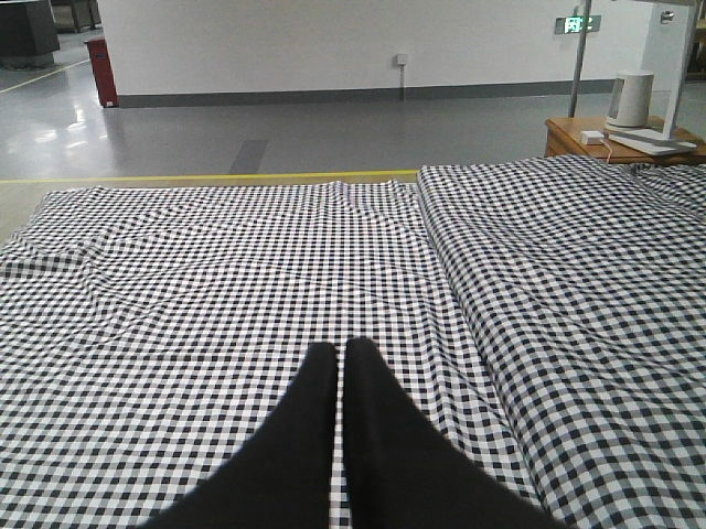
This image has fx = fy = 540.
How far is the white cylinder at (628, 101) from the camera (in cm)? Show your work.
Physical span ~ 17.8 cm
Opposite edges: (625, 126), (633, 71)
Span in pixels = sqrt((633 - 625)**2 + (126 - 71)**2) = 56 px
Depth = focal length * physical span / span in pixels = 540 * 17.8 / 56 = 171.6 cm
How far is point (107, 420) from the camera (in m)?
0.728
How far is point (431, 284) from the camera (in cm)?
100.8
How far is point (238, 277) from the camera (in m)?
1.056
